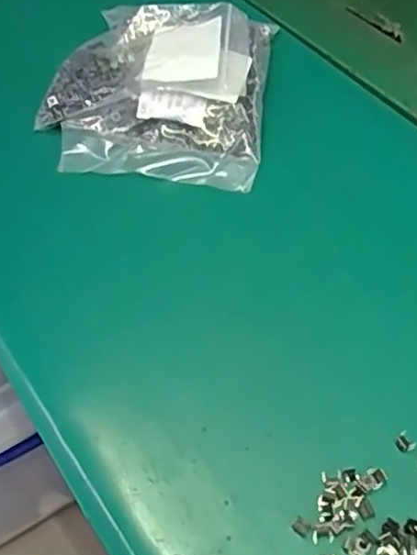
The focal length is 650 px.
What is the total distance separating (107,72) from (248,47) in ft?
0.329

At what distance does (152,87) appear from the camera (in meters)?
0.420

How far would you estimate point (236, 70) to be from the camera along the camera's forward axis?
1.413ft

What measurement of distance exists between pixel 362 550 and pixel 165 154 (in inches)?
10.32

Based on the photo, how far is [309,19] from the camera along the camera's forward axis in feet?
1.793

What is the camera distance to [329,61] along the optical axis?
18.67 inches

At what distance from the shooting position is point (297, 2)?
56.4 centimetres

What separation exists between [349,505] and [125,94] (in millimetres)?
286

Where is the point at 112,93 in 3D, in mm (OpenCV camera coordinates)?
(-63, -122, 428)

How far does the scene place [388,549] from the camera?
0.896ft

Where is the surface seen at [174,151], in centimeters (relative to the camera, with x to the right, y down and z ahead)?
(-2.2, -8.2, 42.1)

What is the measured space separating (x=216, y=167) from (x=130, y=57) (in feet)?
0.366

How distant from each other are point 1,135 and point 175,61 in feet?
2.528

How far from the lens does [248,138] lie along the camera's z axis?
0.414m

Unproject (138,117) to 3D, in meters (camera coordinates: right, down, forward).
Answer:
(-0.046, -0.106, 0.430)

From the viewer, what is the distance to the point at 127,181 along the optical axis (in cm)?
42.6

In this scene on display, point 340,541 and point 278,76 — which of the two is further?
point 278,76

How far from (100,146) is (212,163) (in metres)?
0.076

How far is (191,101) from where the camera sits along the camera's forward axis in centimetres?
42.8
